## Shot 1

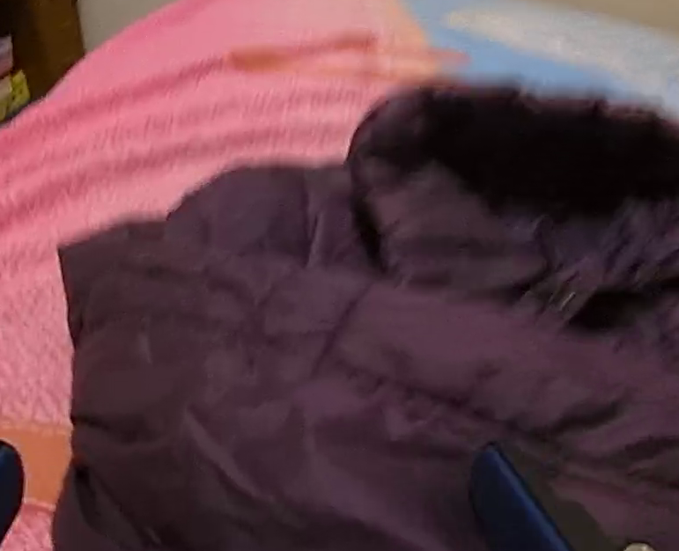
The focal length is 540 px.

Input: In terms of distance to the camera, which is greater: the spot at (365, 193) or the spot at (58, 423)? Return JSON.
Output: {"result": "spot at (365, 193)"}
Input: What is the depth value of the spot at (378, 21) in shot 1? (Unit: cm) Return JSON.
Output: {"result_cm": 72.0}
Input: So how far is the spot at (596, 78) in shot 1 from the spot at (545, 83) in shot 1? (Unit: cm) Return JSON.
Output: {"result_cm": 11.6}
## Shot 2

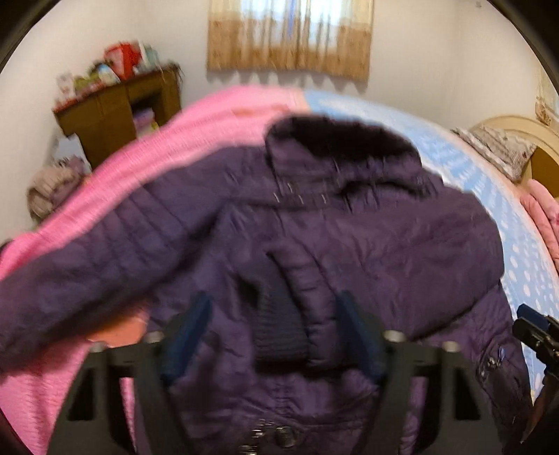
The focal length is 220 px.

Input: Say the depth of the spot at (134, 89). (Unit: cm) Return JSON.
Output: {"result_cm": 100.2}
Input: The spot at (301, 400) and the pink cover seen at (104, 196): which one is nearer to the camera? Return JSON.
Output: {"result": "spot at (301, 400)"}
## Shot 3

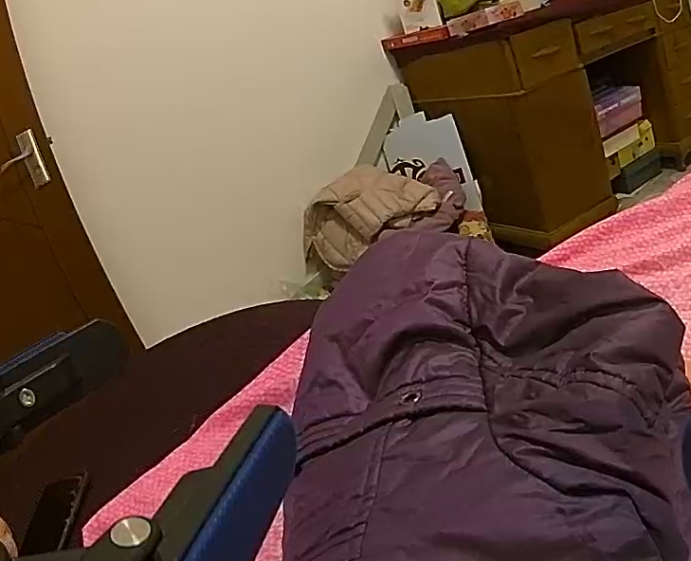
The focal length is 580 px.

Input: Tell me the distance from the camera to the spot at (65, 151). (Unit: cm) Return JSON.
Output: {"result_cm": 148.3}
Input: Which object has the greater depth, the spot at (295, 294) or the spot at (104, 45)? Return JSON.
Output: {"result": "spot at (295, 294)"}
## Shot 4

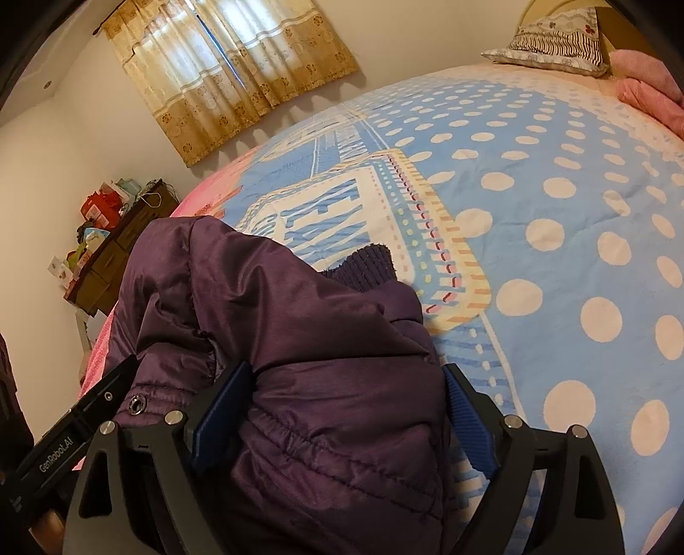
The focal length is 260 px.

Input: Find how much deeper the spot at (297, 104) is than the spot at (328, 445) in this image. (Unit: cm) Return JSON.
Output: {"result_cm": 136.2}
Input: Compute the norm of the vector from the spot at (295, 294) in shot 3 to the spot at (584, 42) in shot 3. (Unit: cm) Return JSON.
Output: {"result_cm": 119.2}
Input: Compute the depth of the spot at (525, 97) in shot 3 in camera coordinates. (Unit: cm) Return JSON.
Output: {"result_cm": 149.7}
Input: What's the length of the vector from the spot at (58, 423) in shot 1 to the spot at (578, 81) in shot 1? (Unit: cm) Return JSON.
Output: {"result_cm": 63.8}
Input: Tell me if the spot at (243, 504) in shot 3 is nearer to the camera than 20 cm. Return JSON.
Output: {"result": true}
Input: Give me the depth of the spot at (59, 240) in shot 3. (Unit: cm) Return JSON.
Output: {"result_cm": 148.2}
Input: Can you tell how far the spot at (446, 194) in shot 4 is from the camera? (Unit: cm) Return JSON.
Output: {"result_cm": 20.7}
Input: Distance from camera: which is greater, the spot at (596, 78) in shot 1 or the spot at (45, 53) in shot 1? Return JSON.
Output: {"result": "spot at (45, 53) in shot 1"}
